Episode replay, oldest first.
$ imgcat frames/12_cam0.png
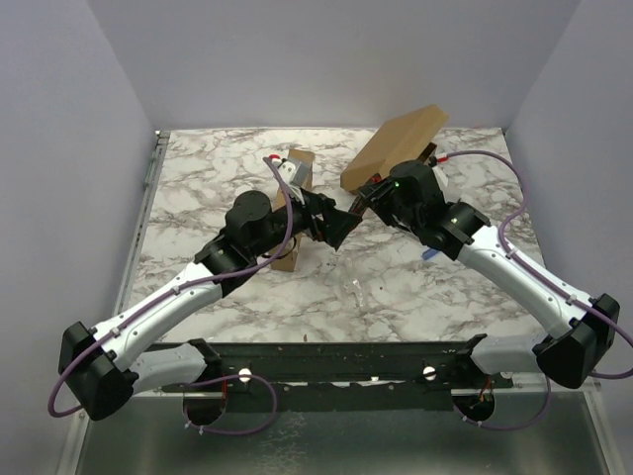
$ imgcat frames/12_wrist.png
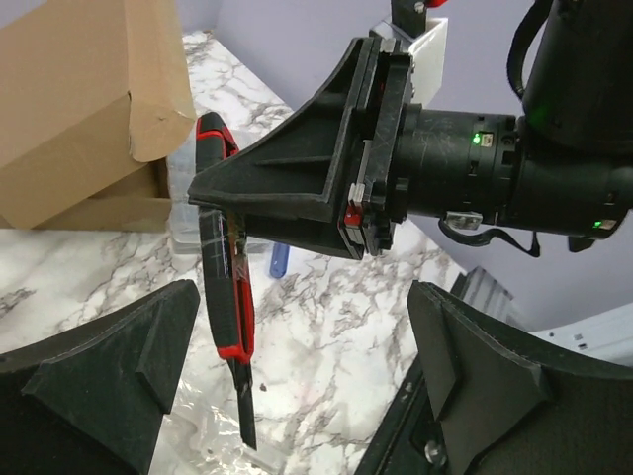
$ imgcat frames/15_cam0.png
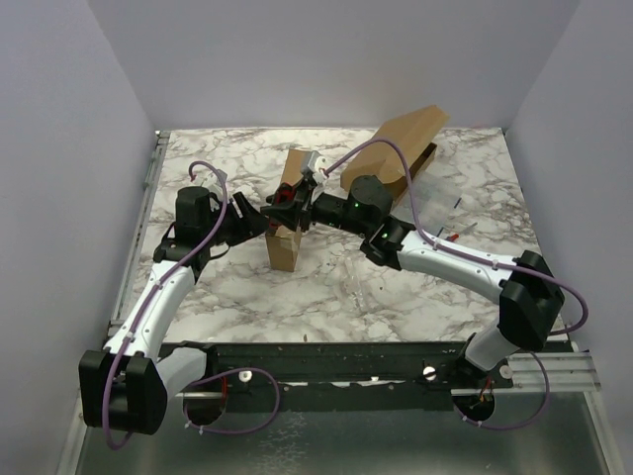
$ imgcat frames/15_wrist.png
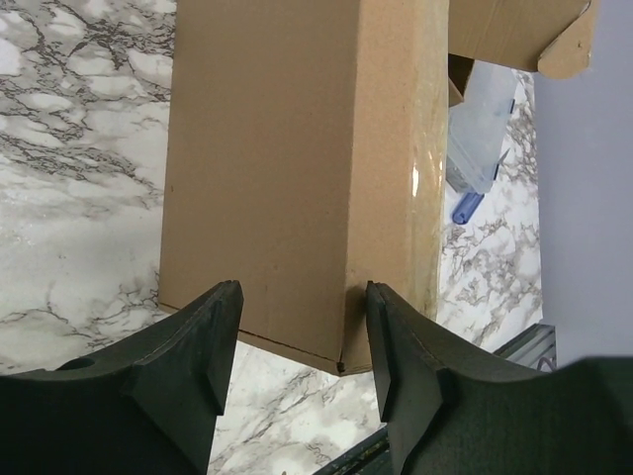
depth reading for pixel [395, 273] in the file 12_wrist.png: 65.3 cm
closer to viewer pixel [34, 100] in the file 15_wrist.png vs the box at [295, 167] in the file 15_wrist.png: The box at [295, 167] in the file 15_wrist.png
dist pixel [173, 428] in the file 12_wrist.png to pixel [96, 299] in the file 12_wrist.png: 15.8 cm
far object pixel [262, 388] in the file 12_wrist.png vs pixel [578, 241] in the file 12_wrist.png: Pixel [262, 388] in the file 12_wrist.png
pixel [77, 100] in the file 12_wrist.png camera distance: 35.2 cm
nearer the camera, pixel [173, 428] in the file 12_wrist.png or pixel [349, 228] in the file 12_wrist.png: Pixel [349, 228] in the file 12_wrist.png
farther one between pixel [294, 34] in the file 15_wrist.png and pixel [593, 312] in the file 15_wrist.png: Pixel [593, 312] in the file 15_wrist.png
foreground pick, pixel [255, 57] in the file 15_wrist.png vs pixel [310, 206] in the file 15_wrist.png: Pixel [310, 206] in the file 15_wrist.png
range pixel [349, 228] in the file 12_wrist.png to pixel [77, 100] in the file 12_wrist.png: 31.2 cm
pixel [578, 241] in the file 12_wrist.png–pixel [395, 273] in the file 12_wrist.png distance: 45.3 cm
